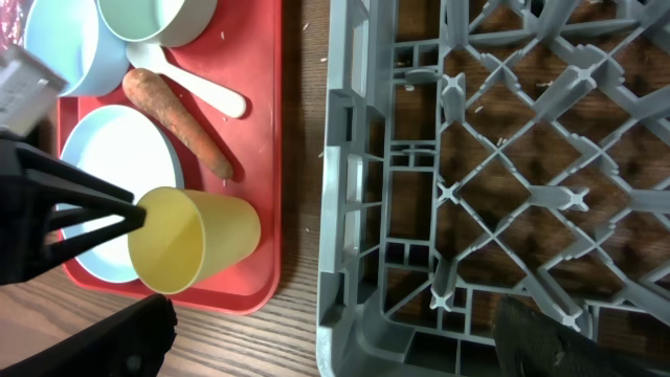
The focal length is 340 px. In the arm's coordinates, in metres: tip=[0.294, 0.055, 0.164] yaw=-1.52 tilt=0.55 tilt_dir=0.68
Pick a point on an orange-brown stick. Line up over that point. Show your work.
Orange-brown stick: pixel (148, 90)
Going straight down, the gripper lands at: (407, 238)
Gap right in the picture ≈ -0.234 m
Gap up in the picture ≈ 0.126 m
Picture right, in the arm's axes = (cos(yaw), sin(yaw)) = (cos(-1.52), sin(-1.52)) = (0.051, -0.999)
Picture up, in the arm's axes = (-sin(yaw), cos(yaw)) = (0.999, 0.051)
Move = gap right * picture right + gap up * picture up = -0.234 * (0.051, -0.999) + 0.126 * (0.999, 0.051) = (0.114, 0.240) m
Goal = tip + move = (0.294, 0.055) + (0.114, 0.240) = (0.408, 0.295) m
Length of the move = sqrt(0.114^2 + 0.240^2) = 0.266 m
Already lined up (within 0.02 m)? 0.266 >= 0.02, so no
